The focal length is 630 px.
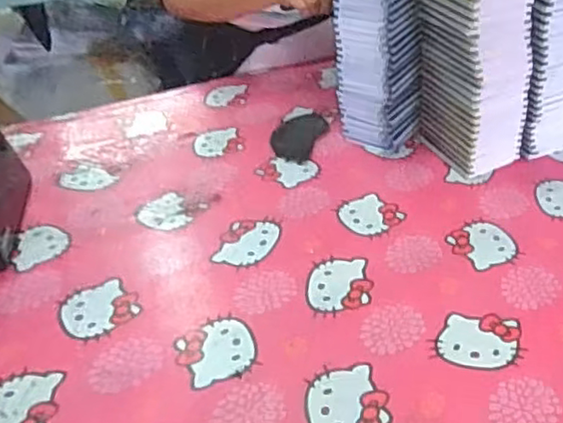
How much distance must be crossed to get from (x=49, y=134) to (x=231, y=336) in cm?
57.3

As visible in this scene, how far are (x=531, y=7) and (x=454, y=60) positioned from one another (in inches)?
4.74

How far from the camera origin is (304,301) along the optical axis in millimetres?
721

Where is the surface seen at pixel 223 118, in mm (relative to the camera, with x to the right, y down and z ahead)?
(-84, -154, 1071)

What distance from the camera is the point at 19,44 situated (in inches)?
98.59

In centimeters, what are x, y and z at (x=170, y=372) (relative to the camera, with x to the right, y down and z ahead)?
(-9.9, 15.5, 68.0)

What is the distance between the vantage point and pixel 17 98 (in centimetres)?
249.9

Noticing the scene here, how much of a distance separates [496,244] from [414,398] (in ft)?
0.761

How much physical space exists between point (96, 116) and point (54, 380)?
0.557 metres

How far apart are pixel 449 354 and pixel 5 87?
222.0 cm

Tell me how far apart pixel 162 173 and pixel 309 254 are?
0.290 m

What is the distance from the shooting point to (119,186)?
0.954 m

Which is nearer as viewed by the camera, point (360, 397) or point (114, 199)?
point (360, 397)

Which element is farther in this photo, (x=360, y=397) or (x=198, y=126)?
(x=198, y=126)

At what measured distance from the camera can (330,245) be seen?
783mm

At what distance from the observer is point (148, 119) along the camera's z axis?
43.24 inches

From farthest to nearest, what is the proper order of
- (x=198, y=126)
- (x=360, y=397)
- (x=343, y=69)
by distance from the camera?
(x=198, y=126)
(x=343, y=69)
(x=360, y=397)

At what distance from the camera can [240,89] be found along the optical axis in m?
1.158

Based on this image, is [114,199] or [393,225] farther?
[114,199]

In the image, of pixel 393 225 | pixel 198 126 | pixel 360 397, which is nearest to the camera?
pixel 360 397

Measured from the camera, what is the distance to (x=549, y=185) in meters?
0.799

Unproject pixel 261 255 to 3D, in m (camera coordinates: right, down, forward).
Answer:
(-0.017, 0.052, 0.793)

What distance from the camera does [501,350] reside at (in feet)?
2.024
